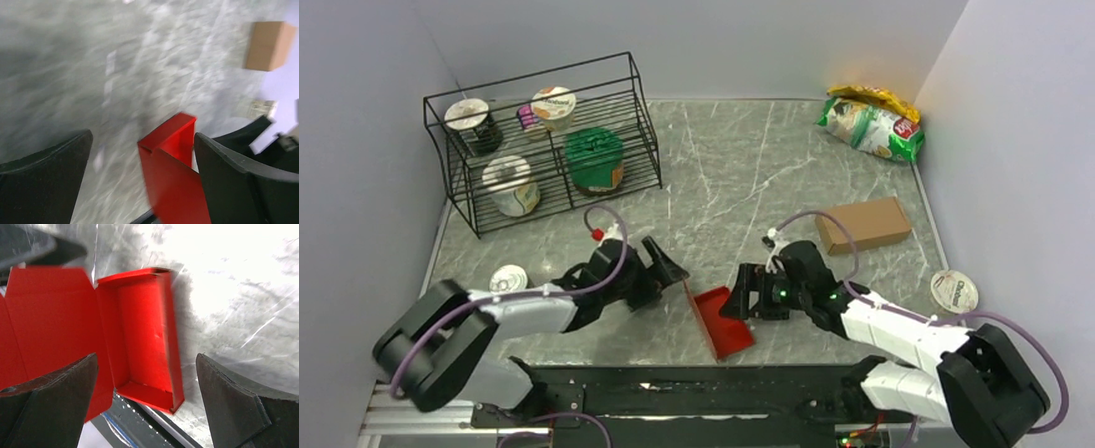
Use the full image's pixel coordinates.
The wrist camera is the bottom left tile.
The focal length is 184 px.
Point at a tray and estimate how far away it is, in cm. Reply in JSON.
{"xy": [140, 340], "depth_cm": 20.2}
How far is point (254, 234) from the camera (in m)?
0.115
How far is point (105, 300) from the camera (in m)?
0.194
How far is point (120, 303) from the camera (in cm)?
20.5
